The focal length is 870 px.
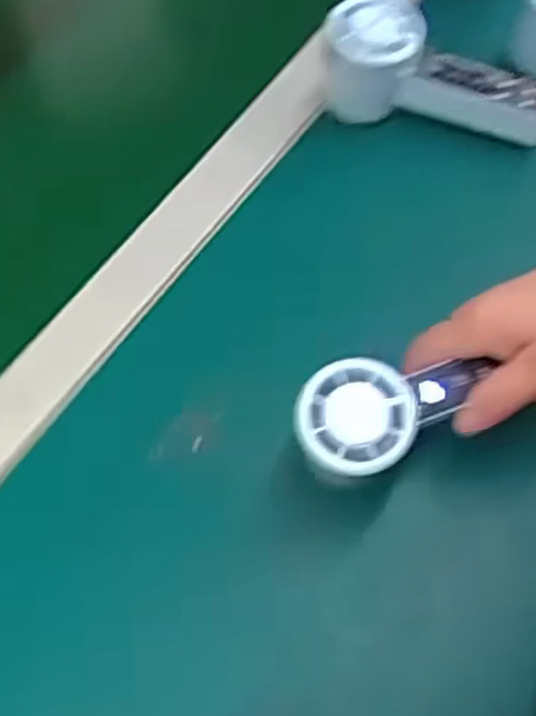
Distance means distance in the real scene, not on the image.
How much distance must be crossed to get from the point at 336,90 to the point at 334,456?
29.9cm

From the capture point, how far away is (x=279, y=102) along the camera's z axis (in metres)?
0.630

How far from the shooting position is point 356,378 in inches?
17.26

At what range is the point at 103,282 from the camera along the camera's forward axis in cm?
54.8

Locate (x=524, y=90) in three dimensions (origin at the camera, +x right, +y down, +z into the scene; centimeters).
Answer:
(16.8, -17.4, 58.4)

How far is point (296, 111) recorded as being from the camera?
626 millimetres

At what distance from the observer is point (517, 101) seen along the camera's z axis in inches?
23.12

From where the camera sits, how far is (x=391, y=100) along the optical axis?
23.71 inches

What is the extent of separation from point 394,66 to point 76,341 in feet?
0.891

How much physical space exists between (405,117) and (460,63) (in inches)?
1.98

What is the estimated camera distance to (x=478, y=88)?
0.589 meters

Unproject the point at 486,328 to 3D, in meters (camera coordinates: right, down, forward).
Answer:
(0.111, -0.015, 0.443)

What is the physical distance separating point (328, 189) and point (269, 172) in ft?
0.138

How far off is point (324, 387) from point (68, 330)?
181 millimetres

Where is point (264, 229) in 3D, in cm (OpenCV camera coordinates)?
(-0.2, -8.4, 57.9)

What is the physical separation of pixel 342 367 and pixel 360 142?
0.233 meters

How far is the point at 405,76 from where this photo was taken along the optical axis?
588mm

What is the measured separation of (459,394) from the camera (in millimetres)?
450
